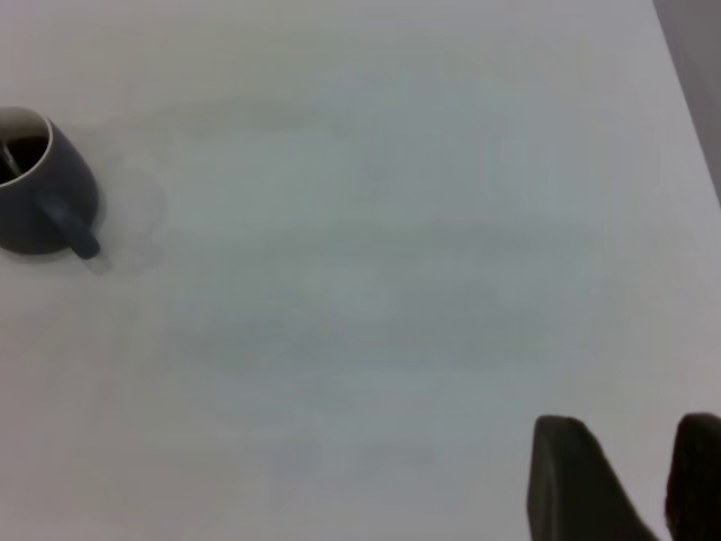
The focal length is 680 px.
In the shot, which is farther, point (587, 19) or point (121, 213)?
point (587, 19)

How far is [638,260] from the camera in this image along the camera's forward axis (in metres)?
0.559

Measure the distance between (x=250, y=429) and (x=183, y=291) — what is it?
0.126 metres

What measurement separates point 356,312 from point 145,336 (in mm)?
160

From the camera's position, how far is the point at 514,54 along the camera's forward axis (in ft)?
2.213

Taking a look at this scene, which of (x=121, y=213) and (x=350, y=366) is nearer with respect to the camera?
(x=350, y=366)

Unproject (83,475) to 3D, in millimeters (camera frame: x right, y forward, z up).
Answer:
(-182, 465, -134)

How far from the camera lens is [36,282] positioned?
539 mm

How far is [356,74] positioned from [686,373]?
15.27 inches

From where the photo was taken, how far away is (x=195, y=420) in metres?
0.485

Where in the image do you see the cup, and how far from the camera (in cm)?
[45,197], 50.2 cm

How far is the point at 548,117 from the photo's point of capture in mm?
634

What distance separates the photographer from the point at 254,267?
0.549 metres

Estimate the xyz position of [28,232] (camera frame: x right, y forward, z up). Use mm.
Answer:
(-248, 526, 33)

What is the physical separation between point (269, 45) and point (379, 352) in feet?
1.117

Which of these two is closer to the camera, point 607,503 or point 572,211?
point 607,503

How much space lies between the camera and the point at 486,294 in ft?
1.772

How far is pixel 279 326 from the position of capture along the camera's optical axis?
0.523m
